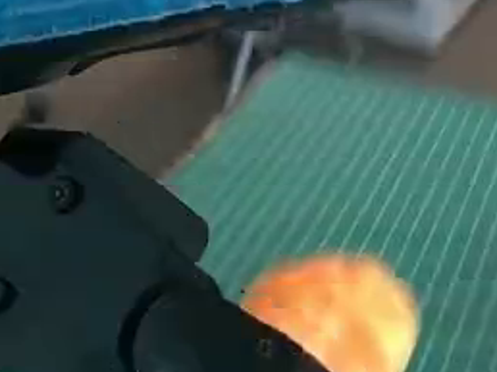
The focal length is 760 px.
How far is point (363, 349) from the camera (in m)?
0.285
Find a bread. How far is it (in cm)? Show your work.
Location: (340, 305)
Edge pixels: (289, 263), (403, 370)
Span in the image = √((403 - 289)² + (370 - 263)²) = 156 px
True span ≈ 6.5 cm
Depth = focal length × true span / span in the image = 760 × 6.5 / 156 = 31.7 cm
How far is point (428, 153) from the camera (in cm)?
44.8
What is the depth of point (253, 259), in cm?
37.8
